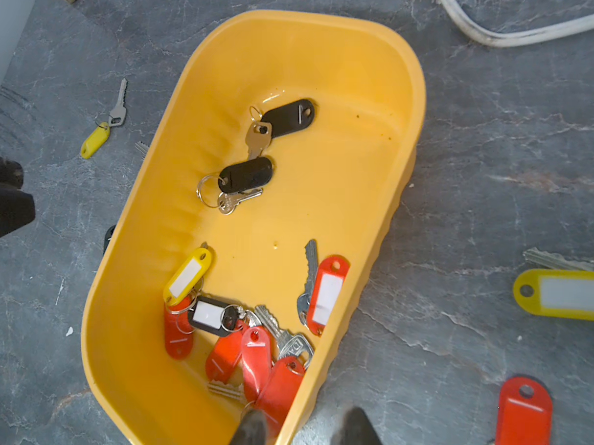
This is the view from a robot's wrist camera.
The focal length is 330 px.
Q: Express the yellow-tagged key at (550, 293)'s location in a fingertip-centered frame whose axes match the camera (x right, y down, z forward). Units: m.
A: (0.123, -0.020, 0.070)
